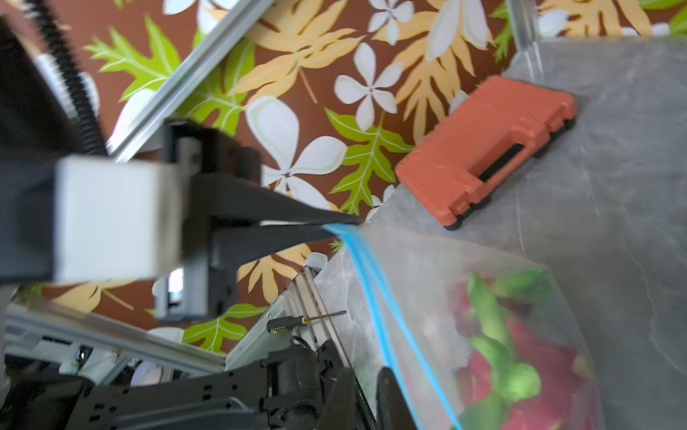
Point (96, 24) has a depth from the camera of 15 in.
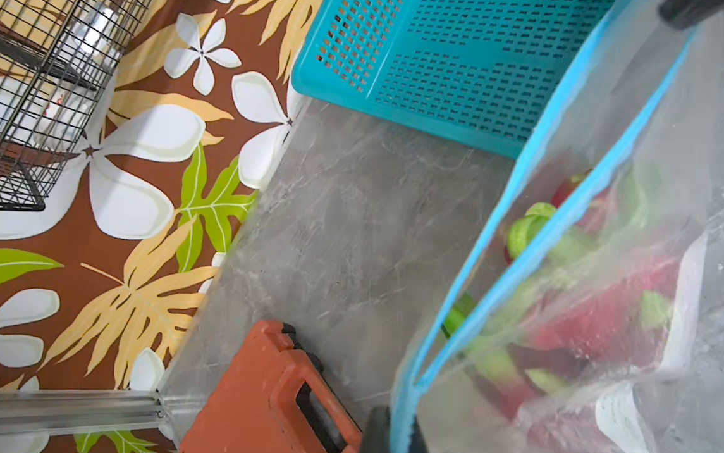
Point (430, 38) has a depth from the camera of 21 in.
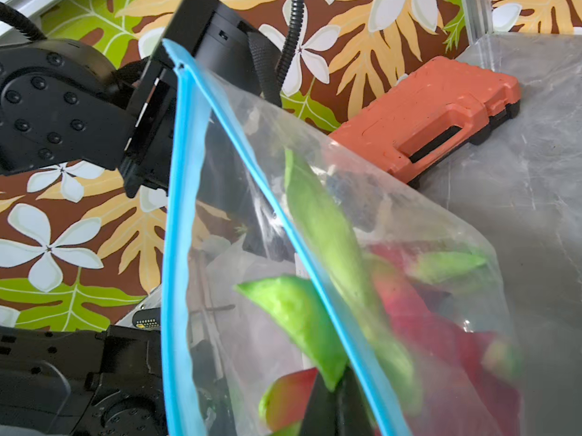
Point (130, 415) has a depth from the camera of 12 in.
